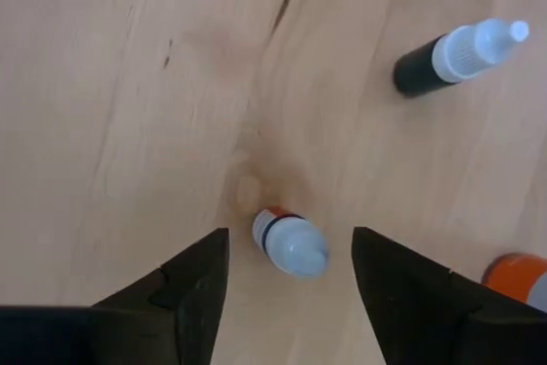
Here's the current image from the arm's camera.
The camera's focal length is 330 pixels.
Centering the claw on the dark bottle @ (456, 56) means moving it six centimetres right and six centimetres up.
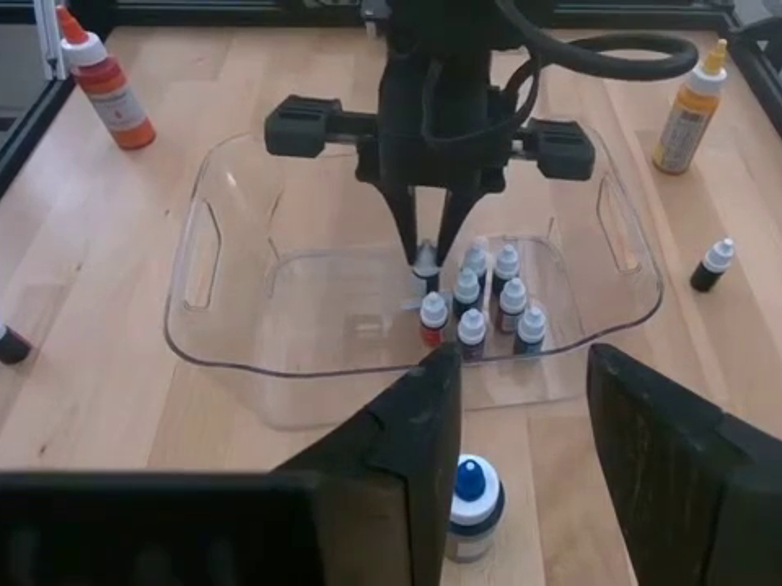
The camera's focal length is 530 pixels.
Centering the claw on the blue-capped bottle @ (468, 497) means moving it one centimetre left and eleven centimetres down.
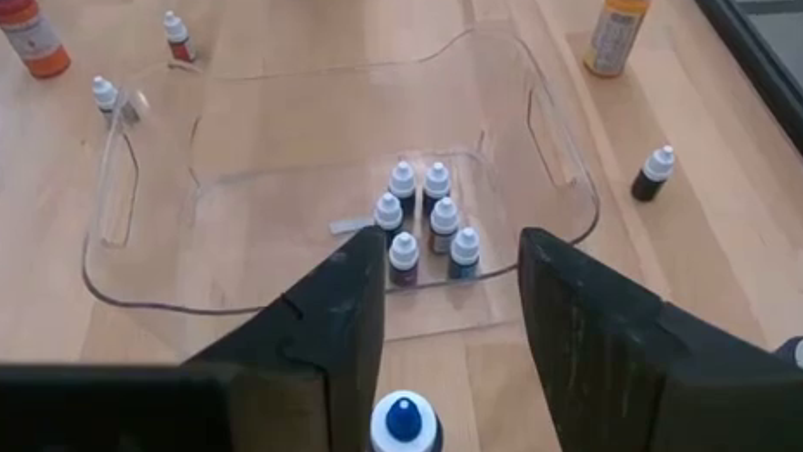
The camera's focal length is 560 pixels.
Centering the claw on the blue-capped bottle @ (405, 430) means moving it one centimetre left and twelve centimetres down.
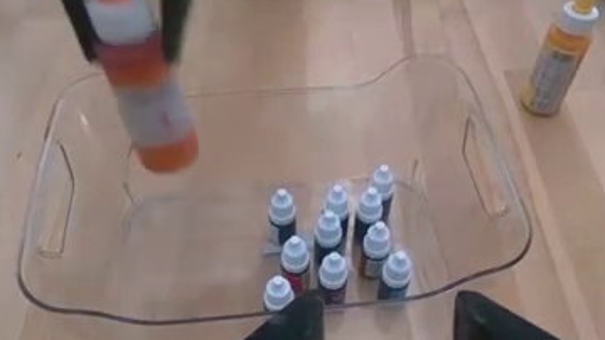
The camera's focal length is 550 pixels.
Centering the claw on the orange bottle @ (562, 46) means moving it seventeen centimetres right and five centimetres up.
